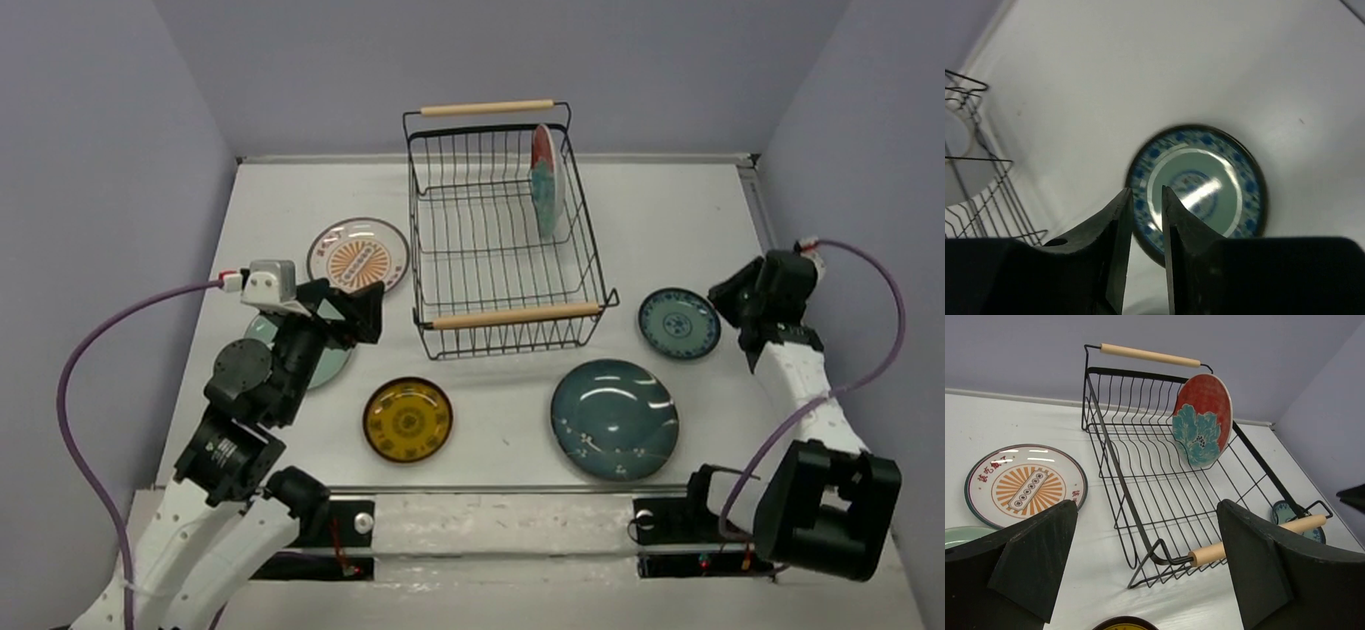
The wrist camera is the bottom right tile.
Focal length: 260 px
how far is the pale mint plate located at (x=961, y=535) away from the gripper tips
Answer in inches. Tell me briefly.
My estimate: 14.4 inches.
